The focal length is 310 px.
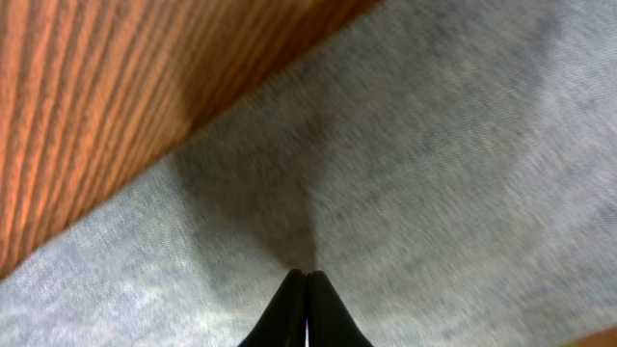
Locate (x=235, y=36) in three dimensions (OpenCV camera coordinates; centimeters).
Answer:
(-1.7, -3.4, 7.7)

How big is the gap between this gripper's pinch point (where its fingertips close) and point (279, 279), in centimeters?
2.5

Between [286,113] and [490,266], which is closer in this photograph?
[286,113]

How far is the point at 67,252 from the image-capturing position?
112 millimetres

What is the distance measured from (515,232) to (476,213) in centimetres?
1.8

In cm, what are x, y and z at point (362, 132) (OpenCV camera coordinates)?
(1.6, -1.1, 8.7)

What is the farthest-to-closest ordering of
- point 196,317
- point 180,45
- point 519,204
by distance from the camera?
point 196,317 > point 519,204 > point 180,45

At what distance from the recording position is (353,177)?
3.72 inches

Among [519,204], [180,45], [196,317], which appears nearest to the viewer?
[180,45]

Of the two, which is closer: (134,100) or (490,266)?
(134,100)

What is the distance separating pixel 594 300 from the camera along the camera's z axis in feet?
0.40

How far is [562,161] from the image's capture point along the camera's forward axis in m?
0.09

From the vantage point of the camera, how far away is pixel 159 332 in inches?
5.51

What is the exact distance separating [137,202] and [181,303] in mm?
51

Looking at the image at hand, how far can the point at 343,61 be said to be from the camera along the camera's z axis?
0.256ft

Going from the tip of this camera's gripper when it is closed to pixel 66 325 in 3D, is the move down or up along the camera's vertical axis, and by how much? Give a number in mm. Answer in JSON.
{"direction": "down", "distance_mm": 32}

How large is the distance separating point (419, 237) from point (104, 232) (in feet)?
0.35

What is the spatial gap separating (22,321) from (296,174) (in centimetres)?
14.2

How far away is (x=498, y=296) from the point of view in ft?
0.40

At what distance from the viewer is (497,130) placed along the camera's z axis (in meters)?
0.09

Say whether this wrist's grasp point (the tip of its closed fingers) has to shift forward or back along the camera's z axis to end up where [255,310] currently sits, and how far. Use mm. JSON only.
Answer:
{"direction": "forward", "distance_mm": 33}

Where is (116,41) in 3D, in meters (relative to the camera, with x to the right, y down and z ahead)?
(-0.048, -0.033, 0.078)

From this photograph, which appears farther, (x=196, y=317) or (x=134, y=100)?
(x=196, y=317)

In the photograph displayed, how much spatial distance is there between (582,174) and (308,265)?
91mm

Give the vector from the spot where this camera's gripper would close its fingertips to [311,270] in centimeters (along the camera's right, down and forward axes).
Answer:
(0.2, 0.1, 1.8)

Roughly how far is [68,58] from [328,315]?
9.0cm

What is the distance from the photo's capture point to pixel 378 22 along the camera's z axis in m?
0.07
